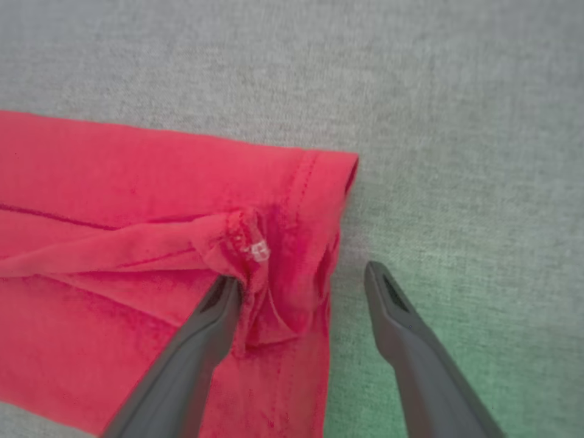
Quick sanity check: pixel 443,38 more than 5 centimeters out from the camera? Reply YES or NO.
YES
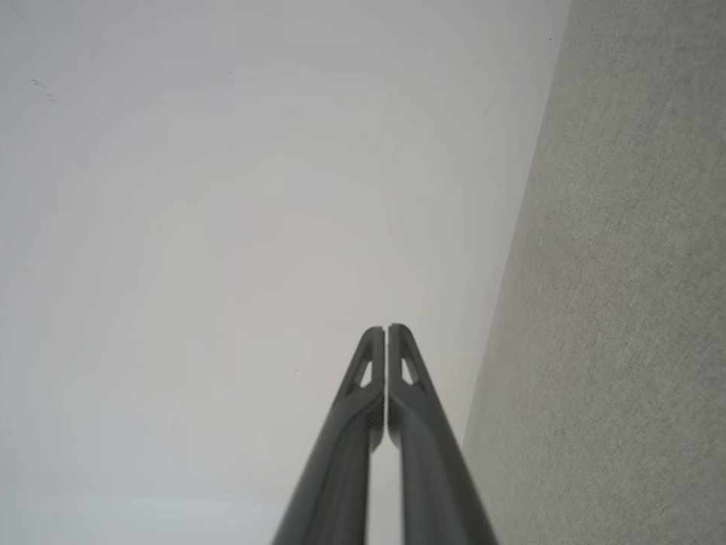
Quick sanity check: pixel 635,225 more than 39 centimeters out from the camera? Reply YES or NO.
NO
